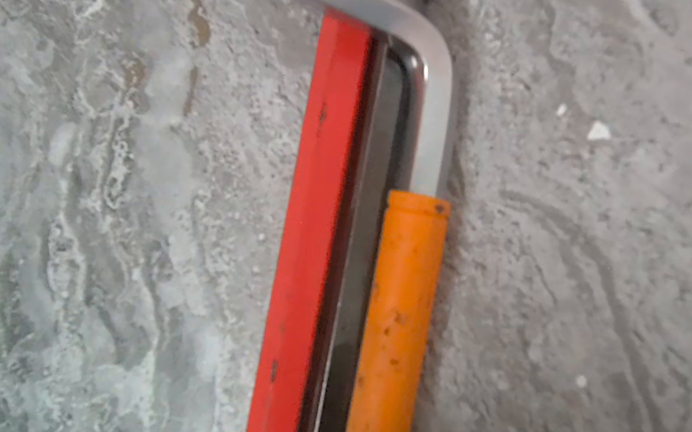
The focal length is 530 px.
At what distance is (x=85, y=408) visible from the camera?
0.424 ft

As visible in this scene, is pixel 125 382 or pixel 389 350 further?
pixel 125 382

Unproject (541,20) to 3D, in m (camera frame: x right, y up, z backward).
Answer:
(0.037, 0.035, -0.097)

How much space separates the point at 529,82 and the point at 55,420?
129mm

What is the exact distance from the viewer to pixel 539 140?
9.6cm

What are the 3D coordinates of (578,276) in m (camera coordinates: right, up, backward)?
(0.042, -0.010, -0.092)

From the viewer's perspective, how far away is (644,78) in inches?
3.55

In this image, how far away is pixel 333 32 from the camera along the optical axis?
0.332 ft

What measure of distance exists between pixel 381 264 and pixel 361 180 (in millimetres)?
16

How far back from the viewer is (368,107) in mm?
102

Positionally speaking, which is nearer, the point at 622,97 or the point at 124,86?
the point at 622,97

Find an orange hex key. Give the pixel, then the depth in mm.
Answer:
(388, 342), 92 mm

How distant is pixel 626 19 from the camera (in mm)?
92

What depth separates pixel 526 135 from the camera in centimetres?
9.7

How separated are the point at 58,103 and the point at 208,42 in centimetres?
4.4

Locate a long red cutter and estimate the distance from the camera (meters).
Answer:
[300,285], 0.100 meters

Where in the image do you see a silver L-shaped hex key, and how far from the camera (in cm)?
(406, 23), 9.6 cm

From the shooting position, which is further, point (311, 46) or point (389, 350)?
point (311, 46)

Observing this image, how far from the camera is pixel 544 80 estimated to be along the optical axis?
9.6 centimetres
